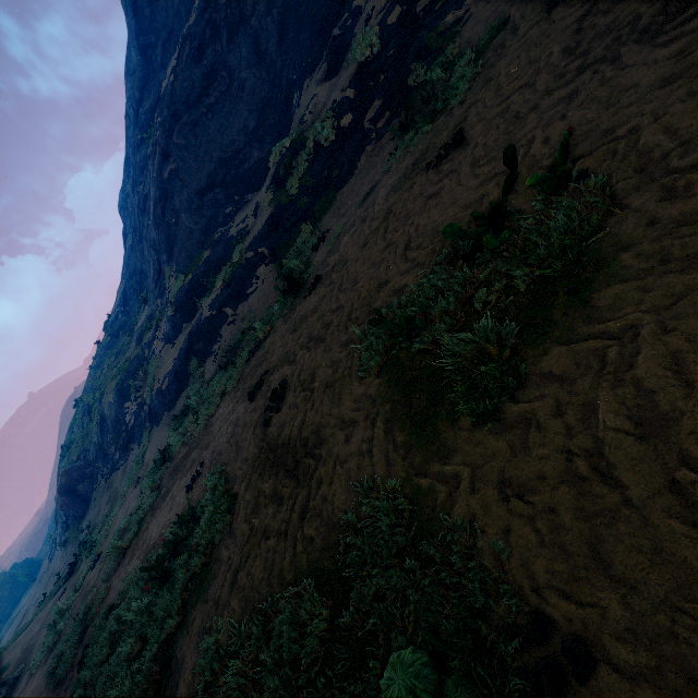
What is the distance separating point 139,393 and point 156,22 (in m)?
29.0

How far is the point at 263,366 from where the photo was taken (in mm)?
8500

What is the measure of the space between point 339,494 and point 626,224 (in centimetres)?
317

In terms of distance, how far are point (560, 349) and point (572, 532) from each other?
43.1 inches

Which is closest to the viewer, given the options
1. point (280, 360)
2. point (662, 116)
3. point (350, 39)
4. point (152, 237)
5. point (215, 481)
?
point (662, 116)

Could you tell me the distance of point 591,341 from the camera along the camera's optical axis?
212 cm

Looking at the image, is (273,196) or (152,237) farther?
(152,237)

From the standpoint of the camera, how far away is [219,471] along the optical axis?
6656 mm

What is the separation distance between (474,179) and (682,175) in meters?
2.73

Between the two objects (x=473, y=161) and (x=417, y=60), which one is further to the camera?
(x=417, y=60)

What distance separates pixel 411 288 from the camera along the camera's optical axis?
4.44 meters

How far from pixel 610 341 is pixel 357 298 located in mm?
4115

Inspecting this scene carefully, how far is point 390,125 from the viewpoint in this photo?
9320mm

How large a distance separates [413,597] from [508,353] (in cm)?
173

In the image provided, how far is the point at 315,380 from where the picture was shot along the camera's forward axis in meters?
5.46

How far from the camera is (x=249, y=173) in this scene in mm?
18344

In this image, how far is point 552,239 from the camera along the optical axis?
275 centimetres

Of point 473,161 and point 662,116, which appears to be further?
point 473,161

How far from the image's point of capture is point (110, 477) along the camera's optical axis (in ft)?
75.9

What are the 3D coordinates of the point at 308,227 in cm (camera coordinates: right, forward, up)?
(-142, 1210, 422)

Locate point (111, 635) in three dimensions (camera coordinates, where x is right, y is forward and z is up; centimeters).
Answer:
(-450, 662, -543)

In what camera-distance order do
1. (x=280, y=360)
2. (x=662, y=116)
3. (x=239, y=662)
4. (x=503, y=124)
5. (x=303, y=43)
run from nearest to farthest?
(x=662, y=116), (x=239, y=662), (x=503, y=124), (x=280, y=360), (x=303, y=43)

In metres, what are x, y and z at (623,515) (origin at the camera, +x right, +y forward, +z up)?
(1.25, 1.59, -0.76)
